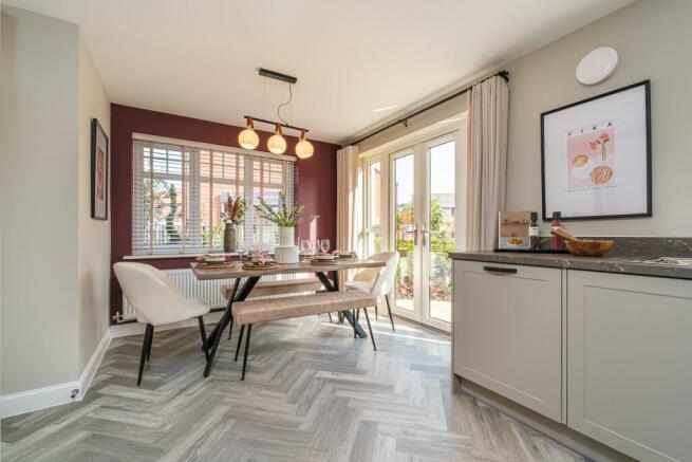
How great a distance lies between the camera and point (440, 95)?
2967 mm

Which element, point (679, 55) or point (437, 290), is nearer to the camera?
point (679, 55)

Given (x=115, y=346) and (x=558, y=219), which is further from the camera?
(x=115, y=346)

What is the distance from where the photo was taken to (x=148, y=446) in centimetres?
148

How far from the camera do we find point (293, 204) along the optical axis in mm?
4355

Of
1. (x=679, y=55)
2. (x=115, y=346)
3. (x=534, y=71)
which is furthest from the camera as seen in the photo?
(x=115, y=346)

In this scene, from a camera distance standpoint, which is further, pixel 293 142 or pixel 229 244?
pixel 293 142

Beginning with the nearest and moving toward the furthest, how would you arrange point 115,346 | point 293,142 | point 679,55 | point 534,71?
point 679,55 < point 534,71 < point 115,346 < point 293,142

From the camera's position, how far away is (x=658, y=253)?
5.40ft

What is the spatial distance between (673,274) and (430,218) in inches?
91.4

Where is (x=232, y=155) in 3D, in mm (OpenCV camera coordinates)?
(-1493, -991, 3877)

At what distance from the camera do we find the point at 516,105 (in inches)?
92.6

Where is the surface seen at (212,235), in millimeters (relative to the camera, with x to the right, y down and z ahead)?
(-1689, 54, 3723)

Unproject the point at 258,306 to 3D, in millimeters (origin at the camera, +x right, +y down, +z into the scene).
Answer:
(-678, 580, 2270)

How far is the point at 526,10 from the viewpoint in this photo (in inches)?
72.3

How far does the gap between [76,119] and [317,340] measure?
2.56 m

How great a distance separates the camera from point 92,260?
2.34 metres

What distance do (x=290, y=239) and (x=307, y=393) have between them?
125 cm

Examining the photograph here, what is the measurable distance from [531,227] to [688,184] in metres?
0.75

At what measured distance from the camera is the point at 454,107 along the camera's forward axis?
2848mm

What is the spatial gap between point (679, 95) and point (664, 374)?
1478mm

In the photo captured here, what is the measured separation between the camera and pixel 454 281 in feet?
6.54

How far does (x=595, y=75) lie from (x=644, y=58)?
22 cm
